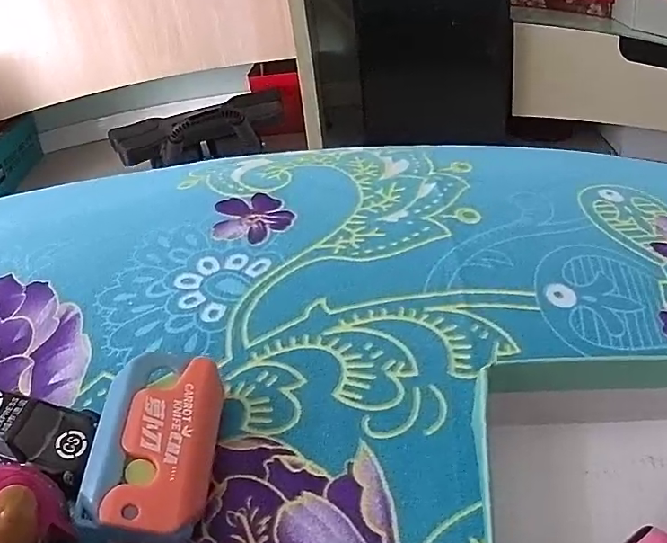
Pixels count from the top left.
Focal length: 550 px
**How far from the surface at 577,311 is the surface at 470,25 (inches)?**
My estimate is 39.9 inches.

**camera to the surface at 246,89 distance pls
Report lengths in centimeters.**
146.4 centimeters, roughly.

